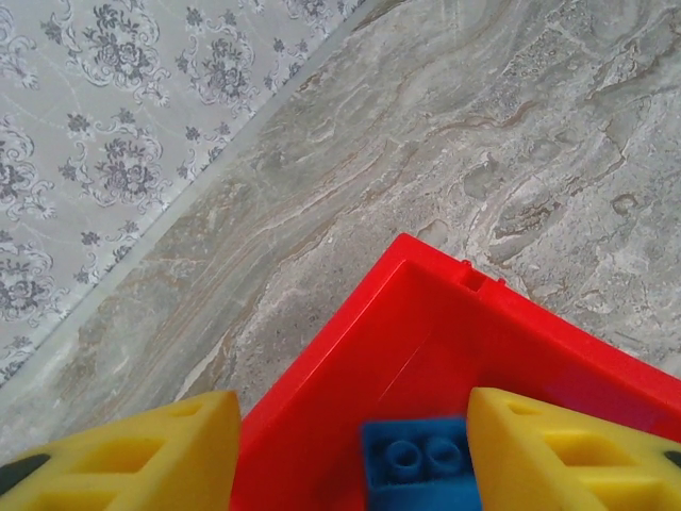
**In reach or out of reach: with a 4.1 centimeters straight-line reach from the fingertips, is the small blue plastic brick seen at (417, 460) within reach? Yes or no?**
No.

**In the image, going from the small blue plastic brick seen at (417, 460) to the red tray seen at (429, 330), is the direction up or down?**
up

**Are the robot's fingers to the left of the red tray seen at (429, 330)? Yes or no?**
Yes.

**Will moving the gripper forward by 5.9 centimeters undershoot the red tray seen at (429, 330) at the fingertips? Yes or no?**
Yes.

